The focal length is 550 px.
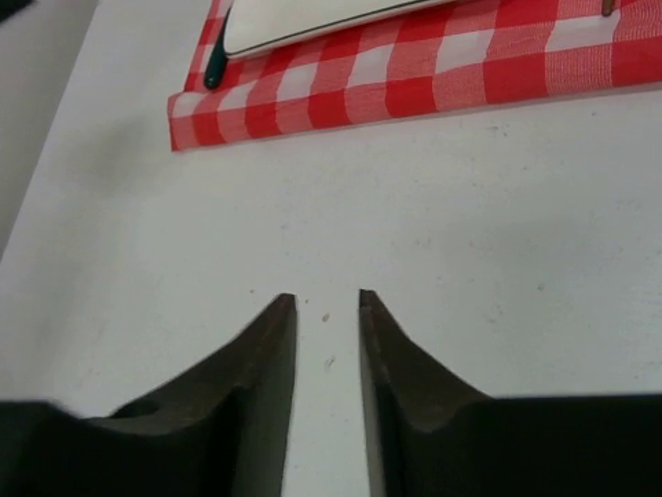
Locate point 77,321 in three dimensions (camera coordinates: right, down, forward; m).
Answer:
(-0.235, 0.067, 0.511)

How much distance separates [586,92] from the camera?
26.7 centimetres

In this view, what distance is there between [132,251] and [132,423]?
450 mm

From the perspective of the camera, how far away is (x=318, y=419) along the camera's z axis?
313 millimetres

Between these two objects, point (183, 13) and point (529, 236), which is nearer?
point (529, 236)

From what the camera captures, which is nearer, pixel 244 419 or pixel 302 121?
pixel 244 419

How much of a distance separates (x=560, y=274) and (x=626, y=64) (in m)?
0.102

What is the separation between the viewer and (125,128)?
1.862ft

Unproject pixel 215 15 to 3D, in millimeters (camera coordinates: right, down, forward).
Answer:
(-107, -215, 499)

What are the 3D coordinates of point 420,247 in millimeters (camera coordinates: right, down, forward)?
(50, -1, 303)

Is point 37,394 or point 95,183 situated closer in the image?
point 37,394

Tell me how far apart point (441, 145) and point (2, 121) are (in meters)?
0.656

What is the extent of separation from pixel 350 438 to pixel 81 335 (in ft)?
1.022

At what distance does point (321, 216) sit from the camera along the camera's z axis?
0.356 metres

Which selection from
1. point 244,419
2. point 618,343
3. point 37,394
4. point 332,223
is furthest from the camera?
point 37,394

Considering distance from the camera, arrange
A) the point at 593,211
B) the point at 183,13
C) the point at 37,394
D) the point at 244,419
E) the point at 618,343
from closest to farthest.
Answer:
the point at 244,419 < the point at 618,343 < the point at 593,211 < the point at 37,394 < the point at 183,13

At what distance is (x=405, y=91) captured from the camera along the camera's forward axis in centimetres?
32.0

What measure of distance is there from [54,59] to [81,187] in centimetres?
29.4

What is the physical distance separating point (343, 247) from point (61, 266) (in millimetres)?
363

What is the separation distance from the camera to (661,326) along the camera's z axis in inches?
8.65

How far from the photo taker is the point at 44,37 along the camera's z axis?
0.755 meters

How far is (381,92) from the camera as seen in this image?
33.1cm

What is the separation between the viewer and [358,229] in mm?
335
